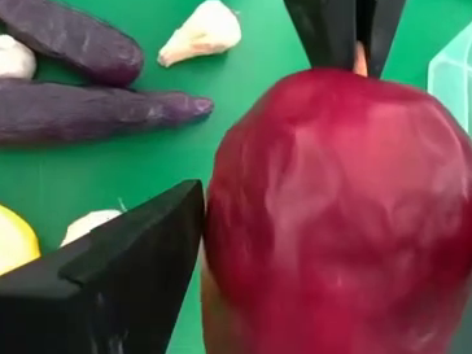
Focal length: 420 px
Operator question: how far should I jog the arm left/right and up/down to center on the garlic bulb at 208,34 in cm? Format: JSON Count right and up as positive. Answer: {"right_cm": -7.8, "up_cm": 1.1}
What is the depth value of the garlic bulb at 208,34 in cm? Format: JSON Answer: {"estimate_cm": 32.6}
